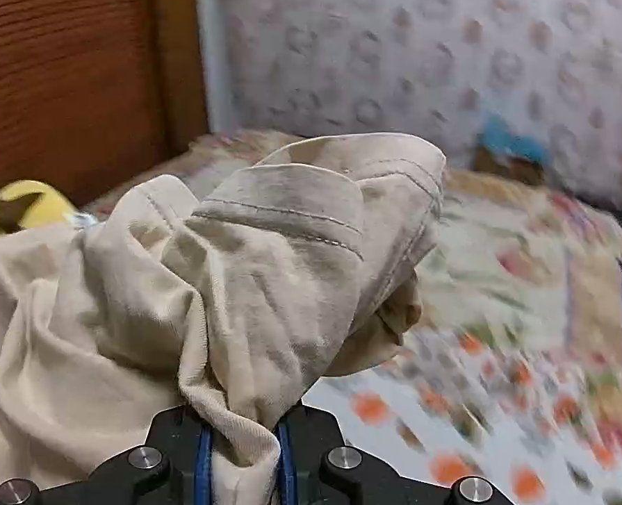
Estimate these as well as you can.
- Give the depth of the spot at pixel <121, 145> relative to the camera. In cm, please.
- Estimated at 127.3 cm.
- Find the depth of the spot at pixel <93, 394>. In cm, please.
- It's 10.0 cm away.
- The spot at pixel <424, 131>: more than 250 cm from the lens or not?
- Nope
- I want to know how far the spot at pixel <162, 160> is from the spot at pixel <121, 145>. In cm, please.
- Roughly 21.9 cm.
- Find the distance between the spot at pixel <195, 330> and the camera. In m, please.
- That's 0.094 m.
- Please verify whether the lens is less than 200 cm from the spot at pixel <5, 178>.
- Yep
